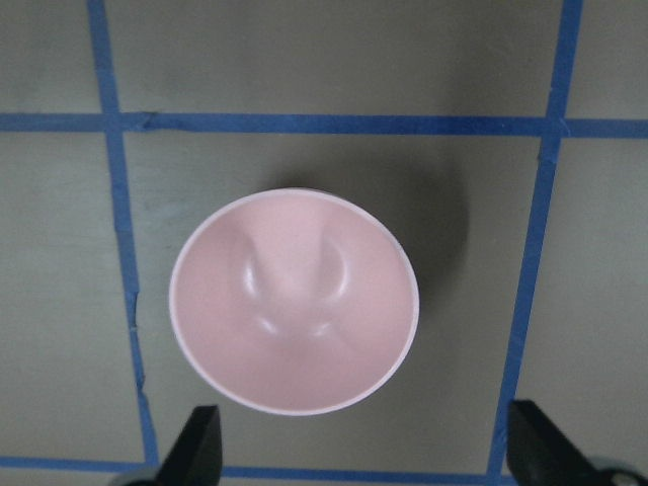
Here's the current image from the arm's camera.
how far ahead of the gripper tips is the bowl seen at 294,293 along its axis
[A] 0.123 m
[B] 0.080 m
A
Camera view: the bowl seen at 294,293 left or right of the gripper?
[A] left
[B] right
A
